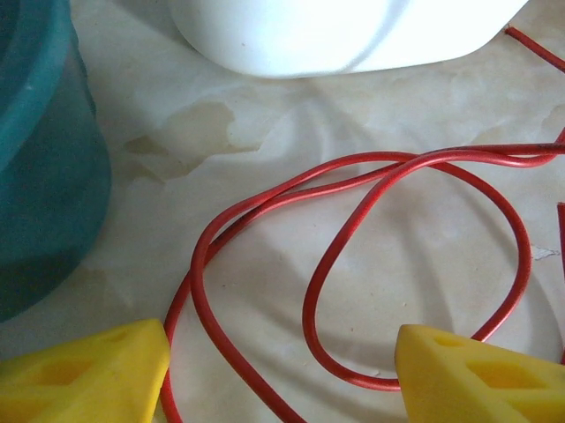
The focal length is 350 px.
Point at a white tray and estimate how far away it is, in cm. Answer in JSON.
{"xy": [335, 35], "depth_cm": 11.0}
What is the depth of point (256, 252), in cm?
11.0
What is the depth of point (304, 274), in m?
0.109
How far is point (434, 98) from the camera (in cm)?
14.2
